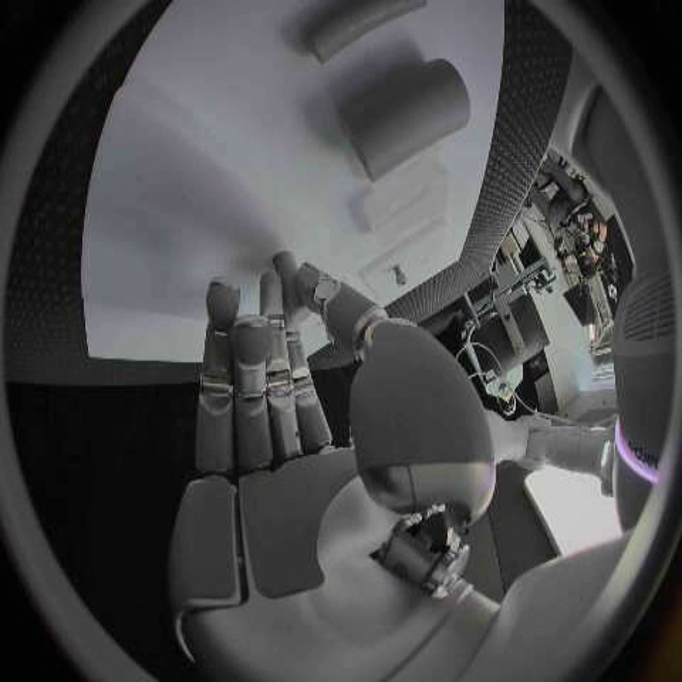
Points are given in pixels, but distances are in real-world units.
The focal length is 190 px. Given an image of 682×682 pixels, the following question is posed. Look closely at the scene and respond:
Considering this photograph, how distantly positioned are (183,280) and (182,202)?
57 mm

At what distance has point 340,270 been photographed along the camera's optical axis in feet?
0.644

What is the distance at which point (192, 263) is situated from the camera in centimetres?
10.8

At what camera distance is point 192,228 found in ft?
0.291

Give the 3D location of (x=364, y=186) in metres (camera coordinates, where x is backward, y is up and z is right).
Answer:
(-0.119, 0.087, 0.020)

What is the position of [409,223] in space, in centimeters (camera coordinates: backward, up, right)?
(-16.9, 9.2, 7.3)

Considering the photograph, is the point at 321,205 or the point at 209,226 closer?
the point at 209,226

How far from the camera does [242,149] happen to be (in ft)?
0.229

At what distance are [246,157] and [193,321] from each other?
139mm

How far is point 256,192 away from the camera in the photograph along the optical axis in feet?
0.305

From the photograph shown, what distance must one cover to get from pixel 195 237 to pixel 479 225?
1.145ft

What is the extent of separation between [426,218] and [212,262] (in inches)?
7.77

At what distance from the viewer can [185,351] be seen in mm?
188

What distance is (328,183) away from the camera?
0.108 metres

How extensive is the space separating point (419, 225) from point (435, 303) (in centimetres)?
42.2

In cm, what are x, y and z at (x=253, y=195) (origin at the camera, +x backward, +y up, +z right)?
(-9.4, 6.7, -4.8)

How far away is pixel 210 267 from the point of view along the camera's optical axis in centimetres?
12.0

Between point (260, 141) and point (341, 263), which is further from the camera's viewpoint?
point (341, 263)

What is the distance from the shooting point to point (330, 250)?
164 millimetres

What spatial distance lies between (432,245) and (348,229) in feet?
0.424

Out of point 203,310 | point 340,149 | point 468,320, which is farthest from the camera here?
point 468,320

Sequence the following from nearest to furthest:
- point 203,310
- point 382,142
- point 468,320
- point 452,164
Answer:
point 382,142, point 452,164, point 203,310, point 468,320

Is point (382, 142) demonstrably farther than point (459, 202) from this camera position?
No
